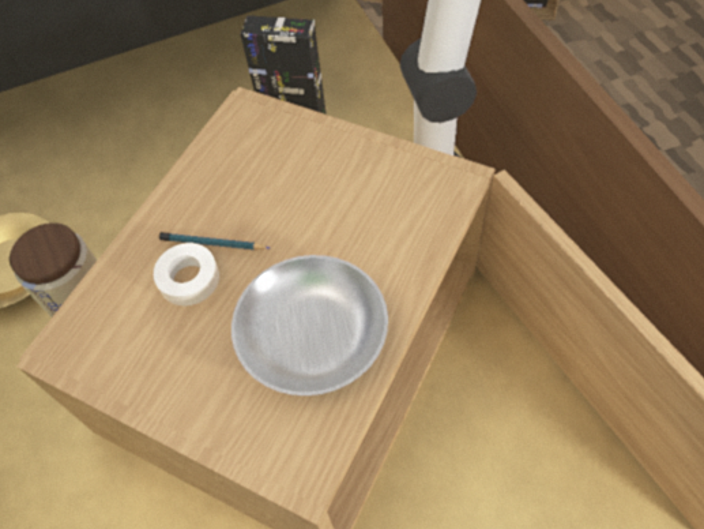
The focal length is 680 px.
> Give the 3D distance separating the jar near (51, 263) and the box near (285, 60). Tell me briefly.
Looks like 39 centimetres.
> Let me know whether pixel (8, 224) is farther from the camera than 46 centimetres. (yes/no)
yes
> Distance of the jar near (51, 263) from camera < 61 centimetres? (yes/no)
no
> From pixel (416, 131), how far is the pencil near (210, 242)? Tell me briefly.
31 centimetres or so.
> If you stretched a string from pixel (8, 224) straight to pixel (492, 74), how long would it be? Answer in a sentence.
The distance is about 71 centimetres.
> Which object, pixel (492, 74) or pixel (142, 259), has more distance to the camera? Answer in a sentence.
That would be pixel (492, 74).
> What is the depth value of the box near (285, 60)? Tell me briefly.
Somewhere near 90 centimetres.
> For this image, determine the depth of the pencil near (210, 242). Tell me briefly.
Around 68 centimetres.
